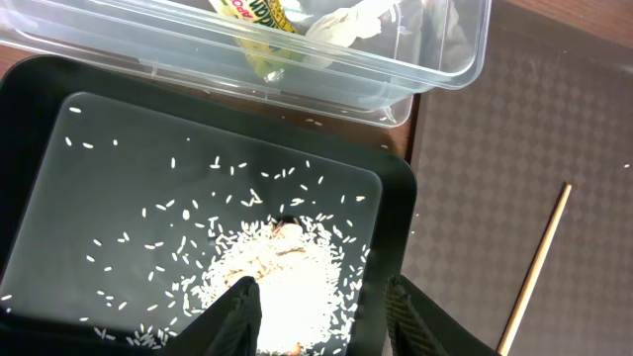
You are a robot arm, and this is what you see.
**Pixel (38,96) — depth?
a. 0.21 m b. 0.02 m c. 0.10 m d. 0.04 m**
a.

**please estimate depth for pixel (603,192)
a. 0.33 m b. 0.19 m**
a.

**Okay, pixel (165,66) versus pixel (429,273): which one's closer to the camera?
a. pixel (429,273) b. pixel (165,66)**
b.

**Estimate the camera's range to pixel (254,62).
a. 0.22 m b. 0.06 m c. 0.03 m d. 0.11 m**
a.

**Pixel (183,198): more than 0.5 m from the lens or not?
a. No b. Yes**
a.

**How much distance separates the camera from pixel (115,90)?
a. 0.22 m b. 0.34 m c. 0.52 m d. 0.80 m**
a.

